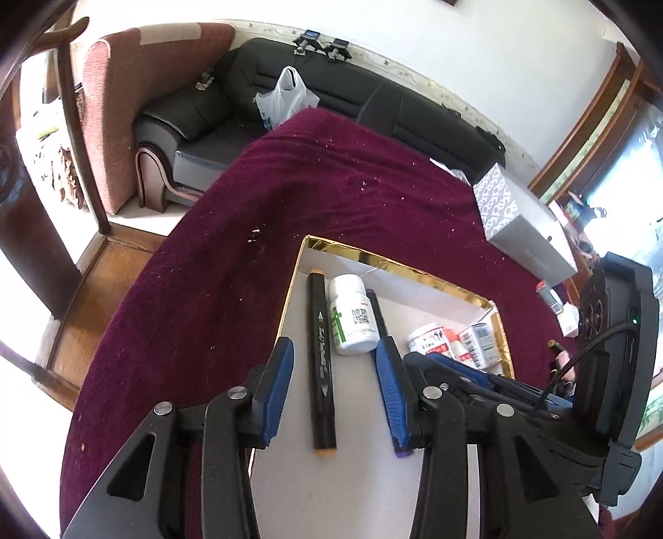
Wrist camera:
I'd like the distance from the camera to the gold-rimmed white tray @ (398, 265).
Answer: ~22.3 centimetres
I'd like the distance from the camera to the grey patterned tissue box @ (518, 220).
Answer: ~36.9 centimetres
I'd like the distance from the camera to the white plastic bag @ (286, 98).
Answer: ~88.8 centimetres
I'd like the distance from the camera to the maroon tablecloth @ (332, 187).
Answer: ~32.2 centimetres
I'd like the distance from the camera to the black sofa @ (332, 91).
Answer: ~104.9 centimetres
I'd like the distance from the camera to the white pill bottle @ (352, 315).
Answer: ~18.1 centimetres
